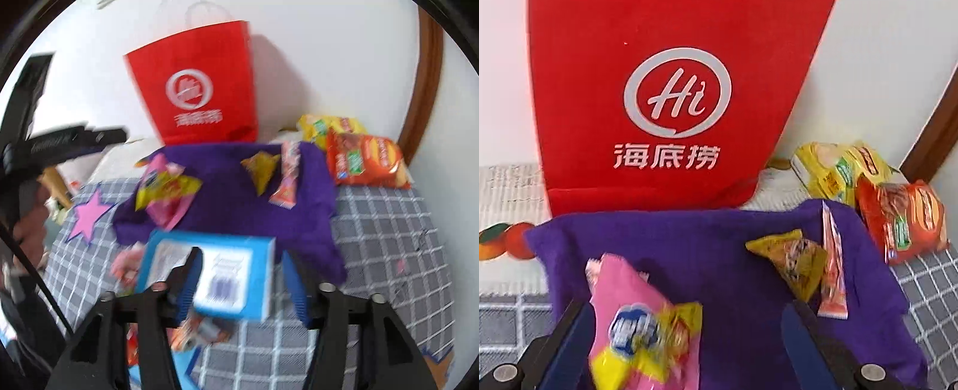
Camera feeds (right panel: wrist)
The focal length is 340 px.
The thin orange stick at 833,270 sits 34.0 cm from the camera.
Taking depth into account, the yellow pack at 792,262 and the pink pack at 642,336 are 16.8 cm apart.
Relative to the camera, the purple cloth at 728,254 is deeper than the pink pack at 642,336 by 14.2 cm.
